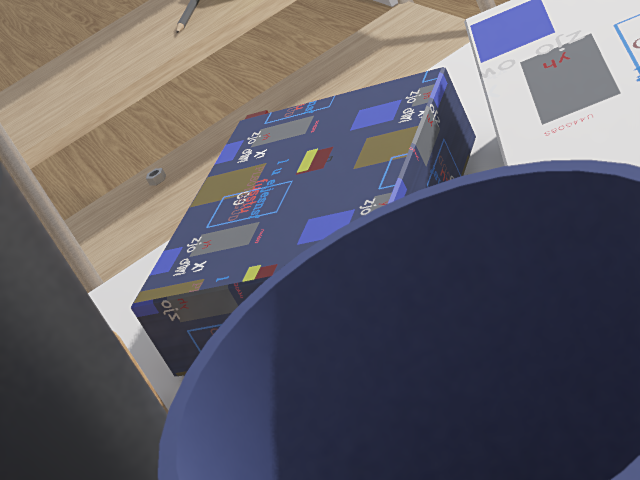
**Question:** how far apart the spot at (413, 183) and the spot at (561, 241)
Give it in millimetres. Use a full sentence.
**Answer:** Going straight from the spot at (413, 183) to the spot at (561, 241) covers 125 mm.

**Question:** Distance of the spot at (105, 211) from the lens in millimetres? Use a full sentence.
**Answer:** Along the camera's viewing axis, the spot at (105, 211) is 1475 mm out.

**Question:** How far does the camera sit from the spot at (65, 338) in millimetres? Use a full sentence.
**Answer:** Along the camera's viewing axis, the spot at (65, 338) is 206 mm out.

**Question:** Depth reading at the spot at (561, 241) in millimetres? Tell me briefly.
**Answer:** The camera depth at the spot at (561, 241) is 219 mm.

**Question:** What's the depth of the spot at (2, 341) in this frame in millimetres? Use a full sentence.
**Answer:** The estimated depth of the spot at (2, 341) from the camera is 192 mm.

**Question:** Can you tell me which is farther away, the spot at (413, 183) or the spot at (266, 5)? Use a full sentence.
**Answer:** Between the spot at (413, 183) and the spot at (266, 5), the one lying at greater depth is the spot at (266, 5).

